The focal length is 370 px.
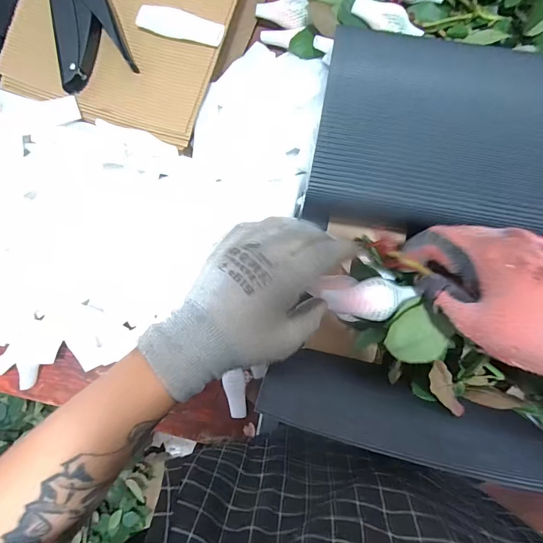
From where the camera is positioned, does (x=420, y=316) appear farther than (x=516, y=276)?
Yes

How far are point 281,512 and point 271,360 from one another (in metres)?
0.09

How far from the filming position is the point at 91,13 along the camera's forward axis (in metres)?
0.36

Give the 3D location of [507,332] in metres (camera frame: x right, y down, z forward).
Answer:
(0.137, 0.035, 0.219)

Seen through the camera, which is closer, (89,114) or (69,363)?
(89,114)

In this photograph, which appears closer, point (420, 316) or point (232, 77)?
point (420, 316)

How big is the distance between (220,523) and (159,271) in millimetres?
281

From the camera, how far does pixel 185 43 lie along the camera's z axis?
1.218 ft

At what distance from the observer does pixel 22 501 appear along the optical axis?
23.4cm

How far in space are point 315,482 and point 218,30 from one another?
399 millimetres

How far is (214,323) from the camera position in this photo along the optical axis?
24.5 cm

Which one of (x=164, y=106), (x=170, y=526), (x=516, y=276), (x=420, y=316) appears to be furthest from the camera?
(x=164, y=106)

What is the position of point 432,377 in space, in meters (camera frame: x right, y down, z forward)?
(0.121, 0.080, 0.283)

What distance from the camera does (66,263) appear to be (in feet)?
1.36

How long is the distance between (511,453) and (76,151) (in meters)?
0.45

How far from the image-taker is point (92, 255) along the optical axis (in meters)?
0.41

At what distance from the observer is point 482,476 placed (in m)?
0.21

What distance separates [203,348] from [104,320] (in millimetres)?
236

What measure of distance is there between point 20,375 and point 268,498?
35.0 centimetres

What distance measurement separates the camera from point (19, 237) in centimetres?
41.8

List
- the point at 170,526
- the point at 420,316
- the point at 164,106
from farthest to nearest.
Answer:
1. the point at 164,106
2. the point at 420,316
3. the point at 170,526

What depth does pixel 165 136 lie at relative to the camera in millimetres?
374

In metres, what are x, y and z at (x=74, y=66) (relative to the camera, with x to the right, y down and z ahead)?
(-0.193, -0.202, 0.366)
